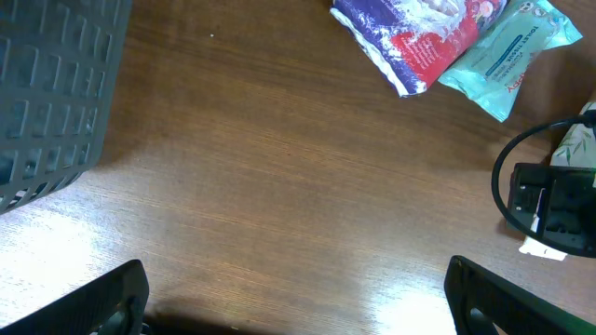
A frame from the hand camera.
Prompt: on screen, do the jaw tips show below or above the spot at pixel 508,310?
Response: above

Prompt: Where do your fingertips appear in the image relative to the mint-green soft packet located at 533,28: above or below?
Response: below

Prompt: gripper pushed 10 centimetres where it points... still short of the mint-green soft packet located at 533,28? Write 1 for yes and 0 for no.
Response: 1

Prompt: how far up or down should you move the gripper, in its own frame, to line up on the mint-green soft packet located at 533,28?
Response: up by 6.6 centimetres

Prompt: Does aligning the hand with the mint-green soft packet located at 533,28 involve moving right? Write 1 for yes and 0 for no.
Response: 1

